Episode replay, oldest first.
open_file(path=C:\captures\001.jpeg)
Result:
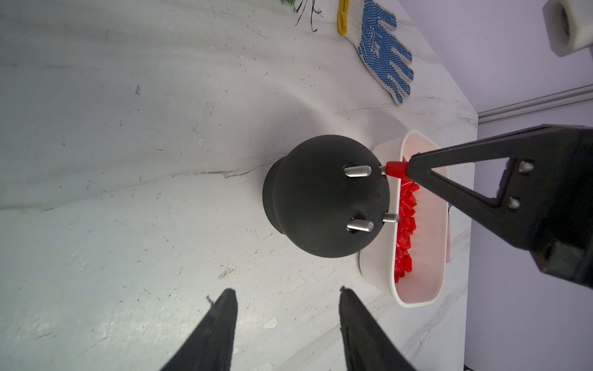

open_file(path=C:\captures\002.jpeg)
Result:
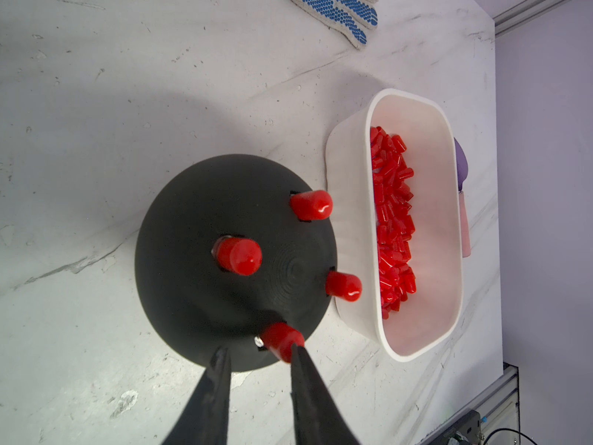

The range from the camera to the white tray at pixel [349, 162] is twenty-four centimetres.
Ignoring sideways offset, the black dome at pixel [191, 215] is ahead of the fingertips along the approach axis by three centimetres.
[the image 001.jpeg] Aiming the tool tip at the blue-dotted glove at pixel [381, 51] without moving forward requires seventeen centimetres to the right and twelve centimetres up.
